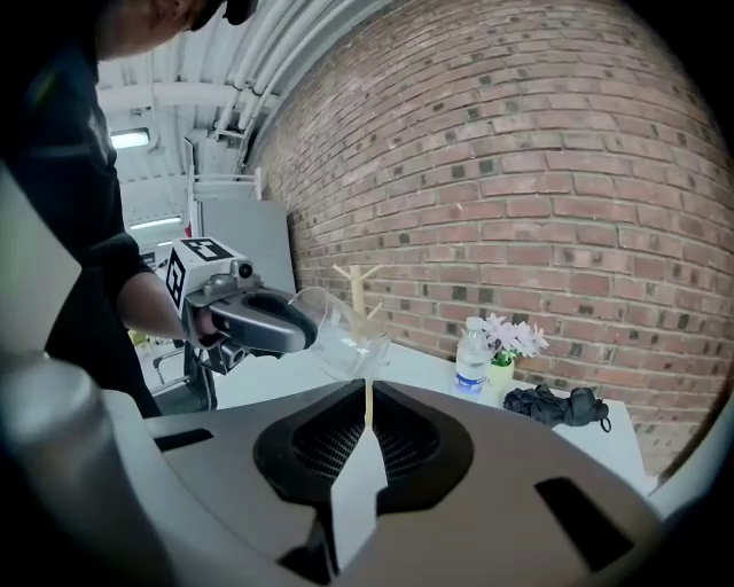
**From where the camera stands, is point <338, 185> or point <397, 151> closer?**
Point <397, 151> is nearer the lens.

**From where the camera stands, is point <405, 159> or point <268, 211> closer?**
Point <405, 159> is nearer the lens.

**From where the camera stands, is point <225, 258> or point <432, 163> closer?**
Point <225, 258> is nearer the lens.

**Find the distance between point <405, 355> and the camera.**
Roughly 60 cm from the viewpoint.

**Measure point <338, 185> to point <268, 211>, straight line.**
51 cm

**If you stretched a string from point <432, 163> straight to point <397, 151>, how long would it be?**
15 cm or so.

